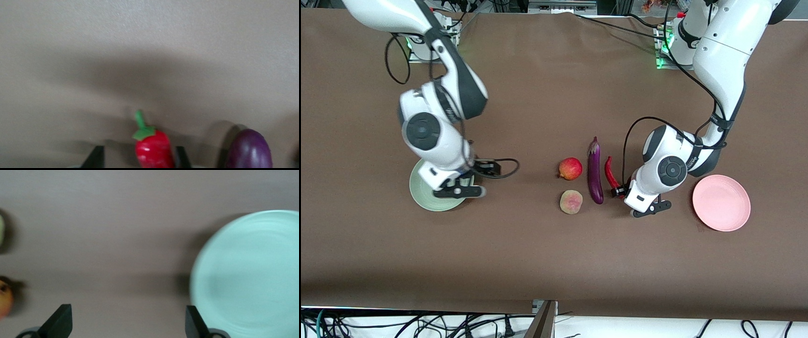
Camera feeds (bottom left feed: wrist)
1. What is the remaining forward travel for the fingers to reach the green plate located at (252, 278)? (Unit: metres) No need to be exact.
0.14 metres
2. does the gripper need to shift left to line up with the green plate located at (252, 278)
no
